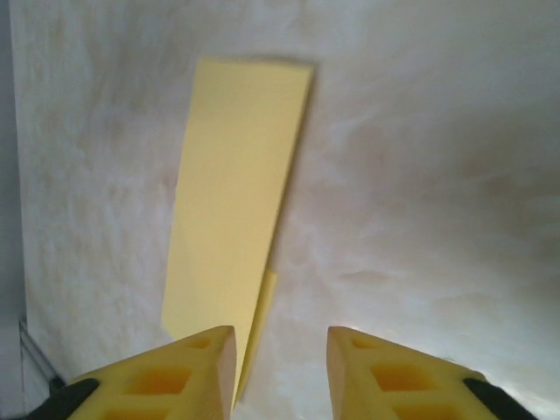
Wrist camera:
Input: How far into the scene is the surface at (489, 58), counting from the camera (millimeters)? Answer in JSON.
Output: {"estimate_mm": 109}
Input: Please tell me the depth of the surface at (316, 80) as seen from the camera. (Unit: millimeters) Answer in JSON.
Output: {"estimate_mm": 155}
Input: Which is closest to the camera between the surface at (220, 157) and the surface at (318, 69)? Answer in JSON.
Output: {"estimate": "surface at (318, 69)"}
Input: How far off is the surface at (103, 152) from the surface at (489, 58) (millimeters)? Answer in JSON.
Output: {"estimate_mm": 313}
